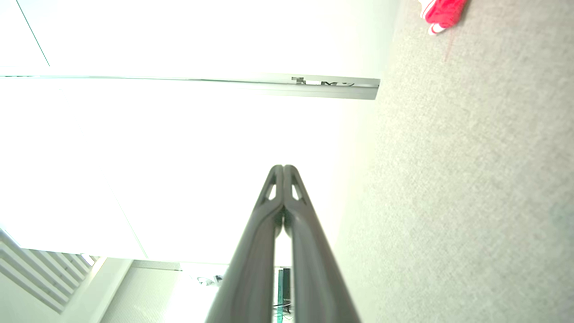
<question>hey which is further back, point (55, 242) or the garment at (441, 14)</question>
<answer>Point (55, 242) is farther.</answer>
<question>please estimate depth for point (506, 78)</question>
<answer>Approximately 13.8 cm.</answer>
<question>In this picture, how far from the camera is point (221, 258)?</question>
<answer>Maybe 119.8 cm.</answer>
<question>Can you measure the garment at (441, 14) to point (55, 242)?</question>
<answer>That's roughly 176.9 cm.</answer>
